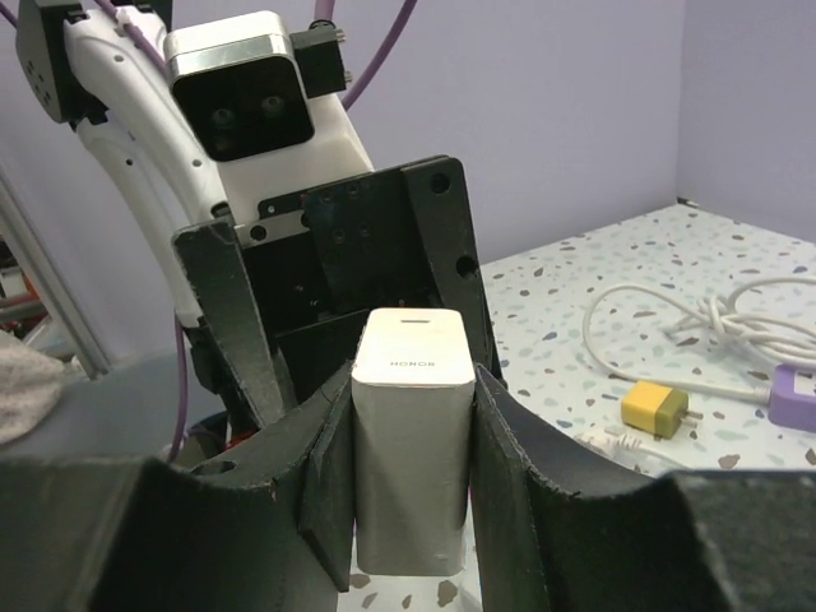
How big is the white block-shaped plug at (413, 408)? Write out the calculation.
Real size ~ 7.1 cm
Edge pixels: (413, 309), (413, 575)
Apparent size = 575 - 309 = 266 px
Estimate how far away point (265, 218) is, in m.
0.189
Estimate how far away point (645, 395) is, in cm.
44.3
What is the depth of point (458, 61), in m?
0.739
